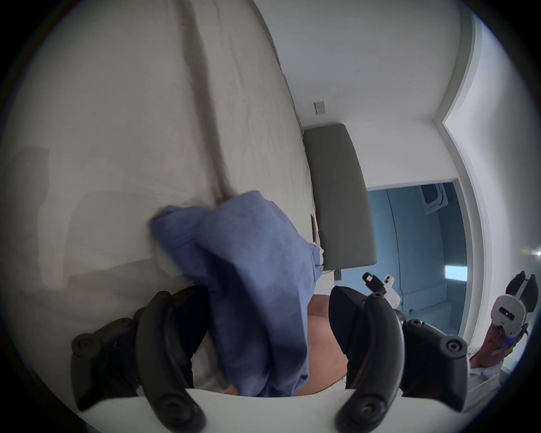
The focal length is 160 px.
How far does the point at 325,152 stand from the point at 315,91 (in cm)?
61.2

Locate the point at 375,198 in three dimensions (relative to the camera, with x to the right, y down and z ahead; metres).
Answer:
(3.655, -0.640, 4.794)

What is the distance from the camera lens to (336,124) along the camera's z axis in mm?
1483

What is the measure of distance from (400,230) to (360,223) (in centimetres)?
453.8

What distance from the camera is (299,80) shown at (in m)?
1.038

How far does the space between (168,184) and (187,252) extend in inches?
1.61

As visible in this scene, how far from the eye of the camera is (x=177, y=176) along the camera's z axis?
8.5cm

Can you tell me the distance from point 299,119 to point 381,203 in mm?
4724

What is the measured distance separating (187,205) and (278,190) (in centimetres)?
22.2

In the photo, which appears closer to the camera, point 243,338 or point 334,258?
point 243,338

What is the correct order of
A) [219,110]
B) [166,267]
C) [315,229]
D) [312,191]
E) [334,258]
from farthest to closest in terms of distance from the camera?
[312,191]
[334,258]
[315,229]
[219,110]
[166,267]

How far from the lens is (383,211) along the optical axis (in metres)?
4.506

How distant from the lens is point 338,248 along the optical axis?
1.215 m

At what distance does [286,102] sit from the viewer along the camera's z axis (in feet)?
2.348

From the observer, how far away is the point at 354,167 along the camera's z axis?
130.8cm

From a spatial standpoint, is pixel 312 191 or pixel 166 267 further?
pixel 312 191

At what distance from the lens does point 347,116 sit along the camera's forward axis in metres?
1.400

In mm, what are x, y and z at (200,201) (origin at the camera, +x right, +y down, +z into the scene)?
(-50, -11, 107)

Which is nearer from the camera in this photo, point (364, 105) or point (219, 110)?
point (219, 110)

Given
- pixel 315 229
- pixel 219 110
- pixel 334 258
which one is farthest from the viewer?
pixel 334 258

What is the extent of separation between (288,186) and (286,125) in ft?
0.938

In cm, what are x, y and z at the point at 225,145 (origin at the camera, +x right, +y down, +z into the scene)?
(-4.2, -6.7, 13.7)

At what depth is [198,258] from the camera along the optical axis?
0.088m
